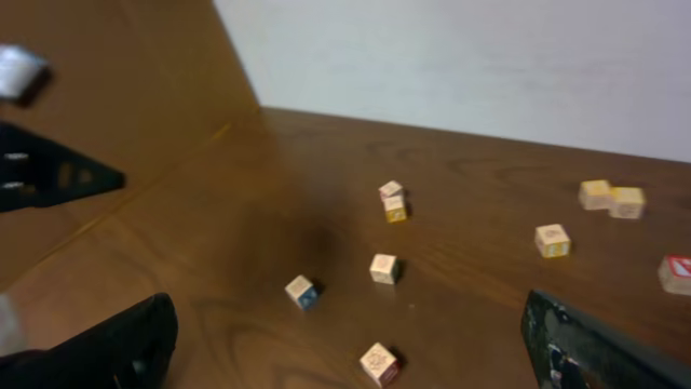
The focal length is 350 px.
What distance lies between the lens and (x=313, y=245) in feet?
2.007

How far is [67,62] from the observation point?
79.2 cm

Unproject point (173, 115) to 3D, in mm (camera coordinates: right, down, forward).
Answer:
(-481, -222, 991)

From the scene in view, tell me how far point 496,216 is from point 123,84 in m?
0.918

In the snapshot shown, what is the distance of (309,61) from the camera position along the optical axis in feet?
2.912

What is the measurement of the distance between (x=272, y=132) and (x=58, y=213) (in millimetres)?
562

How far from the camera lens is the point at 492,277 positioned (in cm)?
46.7

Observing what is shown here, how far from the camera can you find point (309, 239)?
627 millimetres

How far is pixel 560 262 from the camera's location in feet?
1.489

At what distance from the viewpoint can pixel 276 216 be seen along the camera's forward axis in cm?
70.4

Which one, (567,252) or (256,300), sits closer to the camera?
(567,252)

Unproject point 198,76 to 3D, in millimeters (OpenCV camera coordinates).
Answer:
(-422, -342, 1020)

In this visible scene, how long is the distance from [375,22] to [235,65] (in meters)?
0.574

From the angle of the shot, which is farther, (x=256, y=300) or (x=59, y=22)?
(x=59, y=22)

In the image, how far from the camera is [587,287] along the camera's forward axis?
0.419 metres

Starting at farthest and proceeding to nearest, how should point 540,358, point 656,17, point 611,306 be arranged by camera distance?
point 656,17 → point 611,306 → point 540,358

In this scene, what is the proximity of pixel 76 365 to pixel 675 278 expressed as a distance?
20.33 inches

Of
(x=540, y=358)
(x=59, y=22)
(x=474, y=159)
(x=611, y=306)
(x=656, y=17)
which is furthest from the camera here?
(x=59, y=22)

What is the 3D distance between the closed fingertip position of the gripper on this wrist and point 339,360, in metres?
0.392

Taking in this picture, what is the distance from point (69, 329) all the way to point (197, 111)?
0.640 meters

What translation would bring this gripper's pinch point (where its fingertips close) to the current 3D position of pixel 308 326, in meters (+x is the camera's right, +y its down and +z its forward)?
(-0.048, 0.154, 0.399)

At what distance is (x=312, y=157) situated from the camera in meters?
0.832

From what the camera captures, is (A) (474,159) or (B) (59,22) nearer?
(A) (474,159)

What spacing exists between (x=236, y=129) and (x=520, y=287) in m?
0.916

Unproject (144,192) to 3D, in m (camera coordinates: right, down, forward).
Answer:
(-0.545, -0.001, 0.957)

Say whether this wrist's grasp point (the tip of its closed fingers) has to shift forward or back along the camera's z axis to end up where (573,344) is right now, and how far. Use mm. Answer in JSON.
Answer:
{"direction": "back", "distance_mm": 23}

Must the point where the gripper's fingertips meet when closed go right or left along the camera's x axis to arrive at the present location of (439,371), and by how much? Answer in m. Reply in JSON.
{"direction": "right", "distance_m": 0.112}
